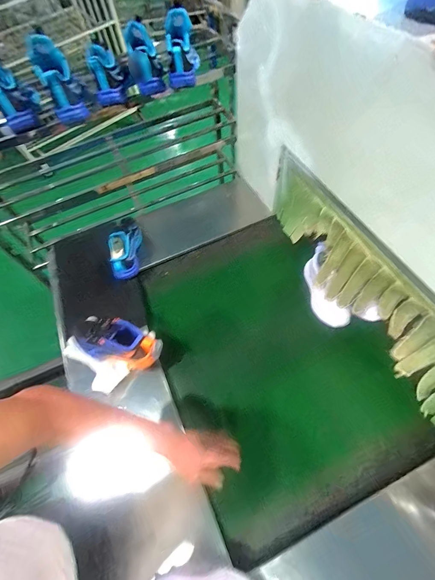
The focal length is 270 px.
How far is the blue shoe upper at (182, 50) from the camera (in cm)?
72.9
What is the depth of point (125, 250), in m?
0.816
